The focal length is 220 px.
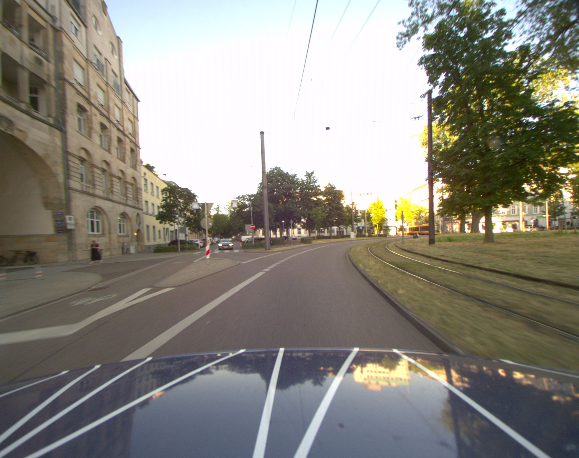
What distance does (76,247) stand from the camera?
15.9 m

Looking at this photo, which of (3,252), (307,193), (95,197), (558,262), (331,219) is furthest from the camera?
(331,219)

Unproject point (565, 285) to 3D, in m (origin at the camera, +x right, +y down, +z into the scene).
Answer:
(6.44, 1.32, 5.33)

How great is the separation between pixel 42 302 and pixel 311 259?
451 inches

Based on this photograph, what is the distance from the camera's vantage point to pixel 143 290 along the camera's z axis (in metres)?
6.84

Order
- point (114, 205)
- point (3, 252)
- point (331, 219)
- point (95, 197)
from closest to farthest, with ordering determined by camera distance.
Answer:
point (3, 252), point (95, 197), point (114, 205), point (331, 219)

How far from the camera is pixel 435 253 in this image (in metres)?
12.3

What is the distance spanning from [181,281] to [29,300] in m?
4.04

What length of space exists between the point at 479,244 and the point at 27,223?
30788mm

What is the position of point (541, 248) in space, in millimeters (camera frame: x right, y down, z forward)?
(11549, 939, 10511)

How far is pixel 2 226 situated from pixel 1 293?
12912 mm

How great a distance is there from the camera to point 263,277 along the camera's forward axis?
8.36 meters

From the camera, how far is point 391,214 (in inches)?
2926

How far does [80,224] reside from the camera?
1670 cm

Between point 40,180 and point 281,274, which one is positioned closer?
point 281,274

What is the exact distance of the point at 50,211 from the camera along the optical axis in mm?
15240

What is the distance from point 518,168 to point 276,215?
2734 centimetres

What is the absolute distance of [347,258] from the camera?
1393 cm

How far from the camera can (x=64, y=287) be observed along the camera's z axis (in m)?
7.69

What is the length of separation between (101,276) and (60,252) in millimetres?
9194

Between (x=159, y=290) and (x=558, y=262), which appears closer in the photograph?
(x=159, y=290)

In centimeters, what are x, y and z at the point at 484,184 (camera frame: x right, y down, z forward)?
(1157, -261, 1366)

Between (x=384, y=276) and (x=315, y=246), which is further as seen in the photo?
(x=315, y=246)
